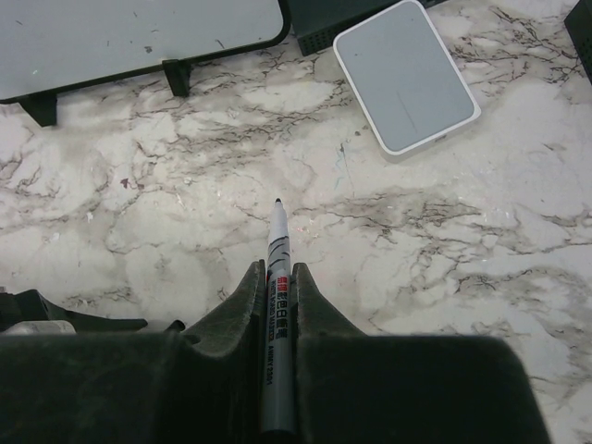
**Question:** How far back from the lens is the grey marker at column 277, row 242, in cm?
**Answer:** 16.2cm

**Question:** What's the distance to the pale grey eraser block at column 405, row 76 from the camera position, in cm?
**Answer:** 25.5cm

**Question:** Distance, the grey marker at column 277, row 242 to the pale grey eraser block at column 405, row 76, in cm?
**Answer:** 16.9cm

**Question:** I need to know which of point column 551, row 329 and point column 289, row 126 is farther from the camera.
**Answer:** point column 289, row 126

